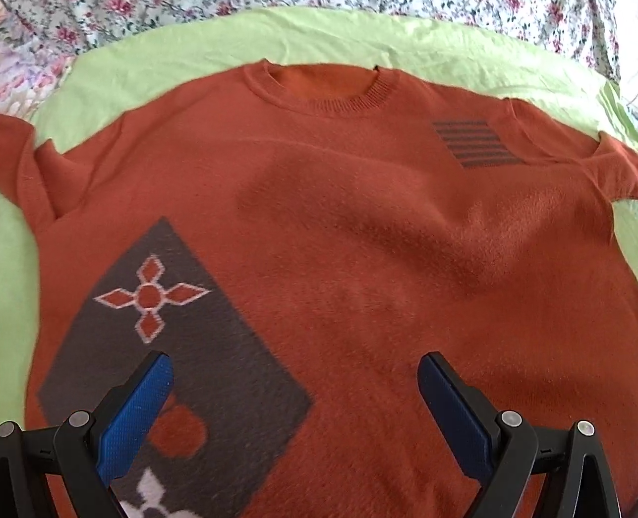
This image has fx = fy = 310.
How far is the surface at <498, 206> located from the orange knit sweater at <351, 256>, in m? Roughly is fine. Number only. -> 0.12
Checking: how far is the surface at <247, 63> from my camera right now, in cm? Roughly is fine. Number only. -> 32
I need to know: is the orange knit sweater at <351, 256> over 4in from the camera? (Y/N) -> Y
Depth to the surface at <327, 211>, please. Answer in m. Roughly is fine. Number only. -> 0.20
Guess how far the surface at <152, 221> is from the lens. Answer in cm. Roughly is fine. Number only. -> 19
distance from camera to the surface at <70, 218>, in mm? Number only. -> 191
